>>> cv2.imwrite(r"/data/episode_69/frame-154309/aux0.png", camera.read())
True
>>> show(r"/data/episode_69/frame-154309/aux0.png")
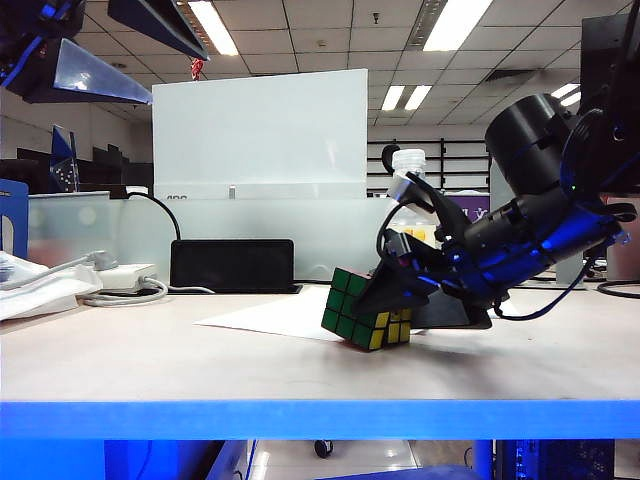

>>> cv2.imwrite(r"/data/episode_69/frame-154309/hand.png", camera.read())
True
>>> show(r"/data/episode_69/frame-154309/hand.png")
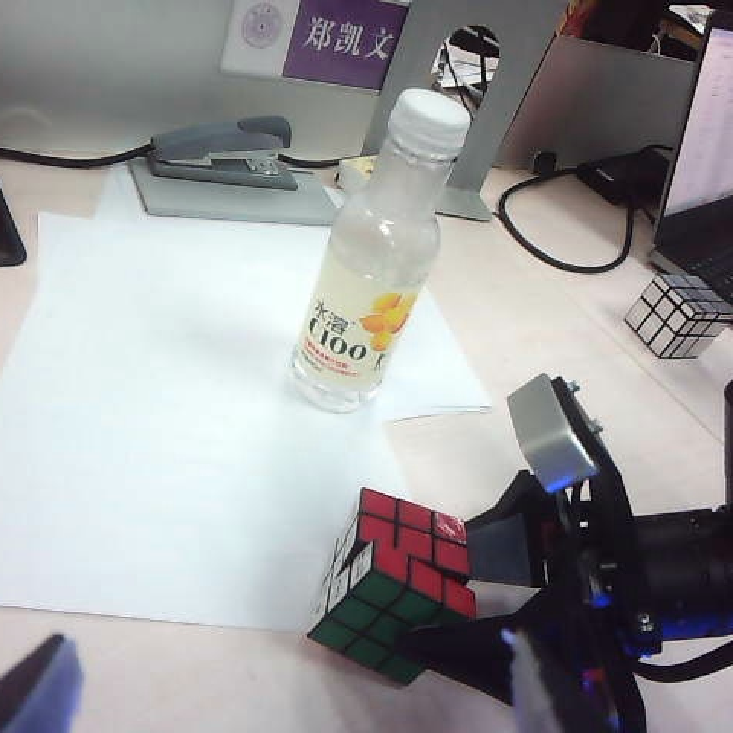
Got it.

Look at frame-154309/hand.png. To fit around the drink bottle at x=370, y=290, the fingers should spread sixty-two millimetres.
